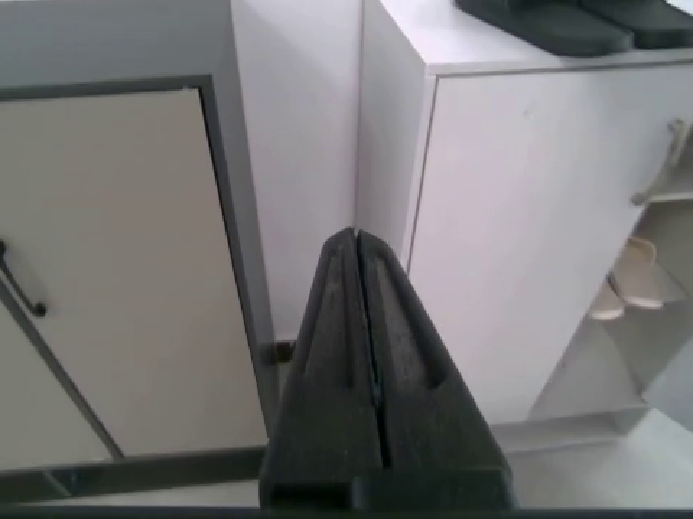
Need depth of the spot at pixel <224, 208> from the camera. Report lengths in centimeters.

43.8 centimeters.

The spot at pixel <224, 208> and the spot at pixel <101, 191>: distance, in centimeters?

10.8 centimeters.

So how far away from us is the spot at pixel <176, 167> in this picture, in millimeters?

400 millimeters.

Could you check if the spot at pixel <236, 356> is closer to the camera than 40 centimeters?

No.

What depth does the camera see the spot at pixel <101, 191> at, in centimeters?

40.3 centimeters.

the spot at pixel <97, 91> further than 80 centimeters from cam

No.

